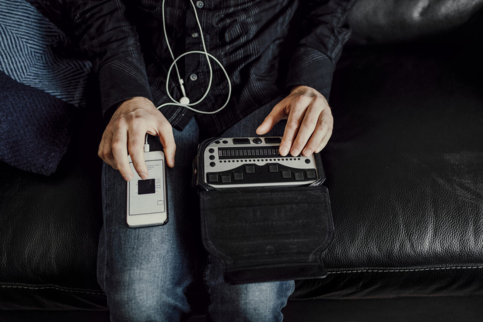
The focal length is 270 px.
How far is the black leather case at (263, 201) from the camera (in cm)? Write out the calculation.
Endpoints: (263, 137), (263, 281)
True span ≈ 27.7 cm
Apparent span = 281 − 137 = 144 px
Distance from the camera = focal length × true span ÷ apparent span = 270 × 27.7 ÷ 144 = 51.9 cm
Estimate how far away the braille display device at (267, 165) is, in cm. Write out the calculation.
Endpoints: (194, 169), (321, 166)
True span ≈ 26.5 cm
Apparent span = √((321 − 194)² + (169 − 166)²) = 127 px
Distance from the camera = focal length × true span ÷ apparent span = 270 × 26.5 ÷ 127 = 56.3 cm
